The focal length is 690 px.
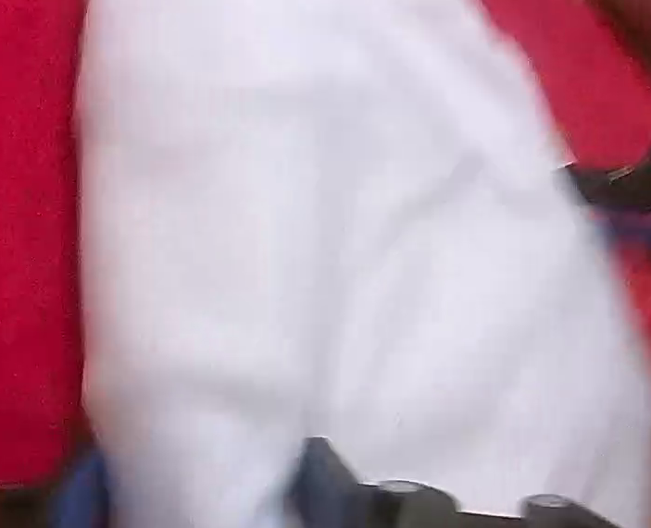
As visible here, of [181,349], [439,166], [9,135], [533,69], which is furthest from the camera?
[533,69]

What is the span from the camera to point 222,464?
140mm

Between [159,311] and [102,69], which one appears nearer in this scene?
[159,311]

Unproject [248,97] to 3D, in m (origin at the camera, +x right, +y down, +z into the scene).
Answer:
(-0.021, -0.048, 0.193)

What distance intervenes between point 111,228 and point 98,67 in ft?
0.177

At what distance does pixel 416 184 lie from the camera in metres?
0.230

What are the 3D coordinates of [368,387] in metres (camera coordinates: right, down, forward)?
(0.012, 0.034, 0.187)

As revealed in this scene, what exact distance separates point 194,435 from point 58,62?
13.2 centimetres

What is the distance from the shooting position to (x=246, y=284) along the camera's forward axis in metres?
0.164

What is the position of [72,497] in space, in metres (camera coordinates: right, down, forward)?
(-0.040, 0.038, 0.101)

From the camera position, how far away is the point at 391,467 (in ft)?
0.599

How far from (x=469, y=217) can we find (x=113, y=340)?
0.137 m

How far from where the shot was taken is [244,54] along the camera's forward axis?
200mm

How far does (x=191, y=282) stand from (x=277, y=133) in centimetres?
5.5

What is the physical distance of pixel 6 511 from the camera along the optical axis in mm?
87

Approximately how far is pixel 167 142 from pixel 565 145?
1.065 feet

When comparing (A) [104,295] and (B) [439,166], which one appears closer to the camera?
(A) [104,295]

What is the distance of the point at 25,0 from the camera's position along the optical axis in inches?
8.05

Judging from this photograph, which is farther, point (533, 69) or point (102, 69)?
point (533, 69)

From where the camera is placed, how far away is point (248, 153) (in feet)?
0.602

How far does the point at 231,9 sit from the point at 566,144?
29.3cm

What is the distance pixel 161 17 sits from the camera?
197 mm

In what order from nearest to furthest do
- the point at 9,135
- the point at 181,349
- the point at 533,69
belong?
the point at 181,349 < the point at 9,135 < the point at 533,69
